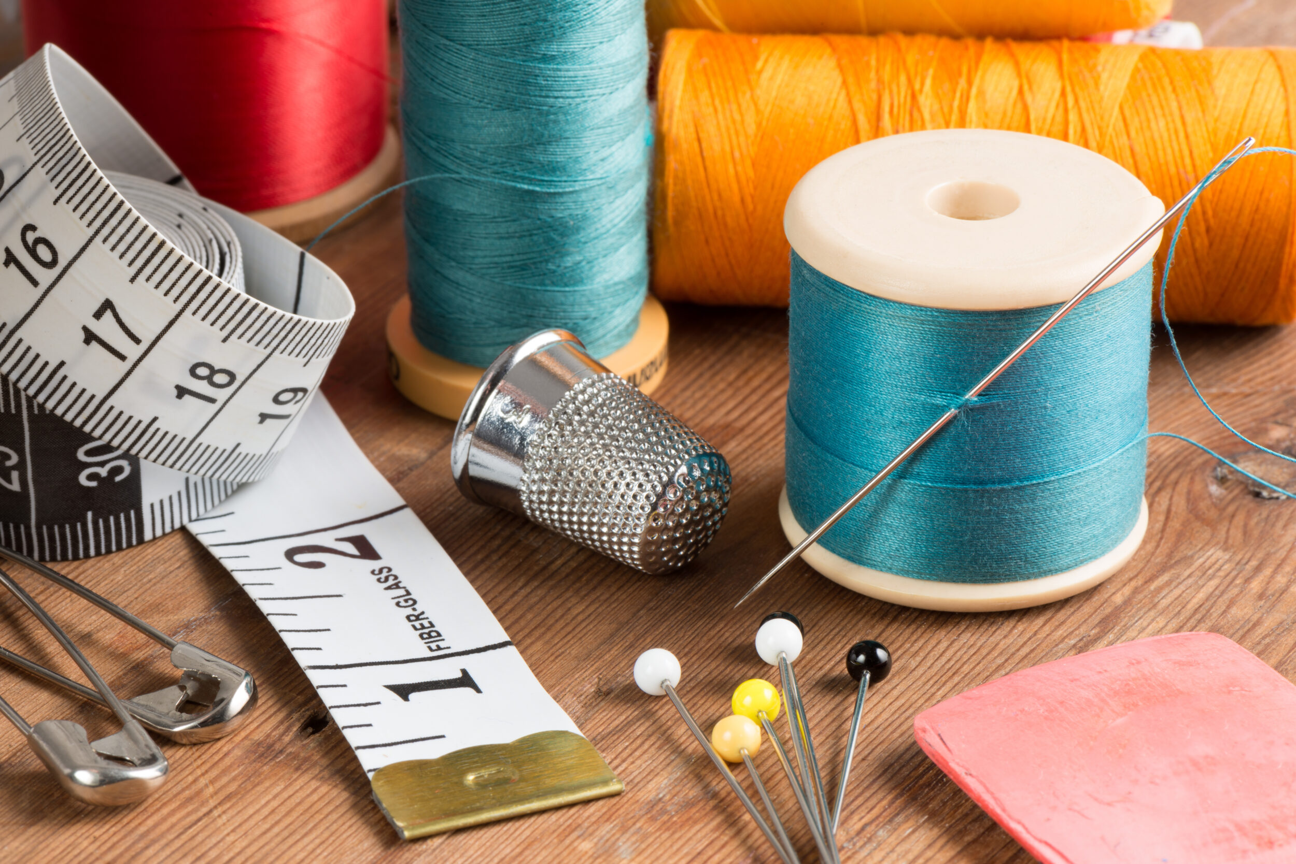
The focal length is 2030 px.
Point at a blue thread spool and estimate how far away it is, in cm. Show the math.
Pixel: (934, 332)
Edges: (962, 130), (973, 608)
Size in the image = √((973 − 962)² + (608 − 130)²) = 478 px
Physical size ≈ 4.3 cm
Depth = focal length × physical size / size in the image = 2030 × 4.3 / 478 = 18.3 cm
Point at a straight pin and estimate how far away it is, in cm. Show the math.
Pixel: (863, 673)
Edges: (832, 831), (874, 642)
Size in the image = √((874 − 832)² + (831 − 642)²) = 194 px
Physical size ≈ 1.7 cm
Depth = focal length × physical size / size in the image = 2030 × 1.7 / 194 = 17.8 cm
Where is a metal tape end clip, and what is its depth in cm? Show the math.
Pixel: (491, 784)
Edges: (377, 802), (610, 768)
Size in the image = √((610 − 377)² + (802 − 768)²) = 235 px
Physical size ≈ 2.0 cm
Depth = focal length × physical size / size in the image = 2030 × 2.0 / 235 = 17.3 cm
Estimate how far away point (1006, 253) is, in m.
0.177
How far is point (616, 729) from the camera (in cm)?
18.1
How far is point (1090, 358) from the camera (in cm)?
18.0
